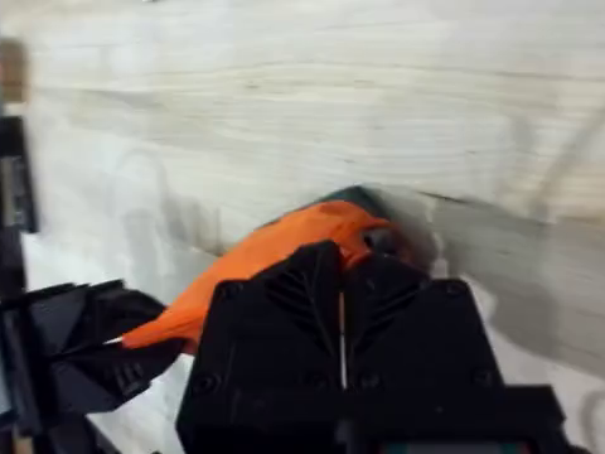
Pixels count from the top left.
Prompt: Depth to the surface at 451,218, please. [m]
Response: 0.247 m.

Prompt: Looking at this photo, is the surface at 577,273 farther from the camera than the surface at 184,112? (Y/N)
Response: N.

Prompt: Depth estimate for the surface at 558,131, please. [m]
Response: 0.201 m.

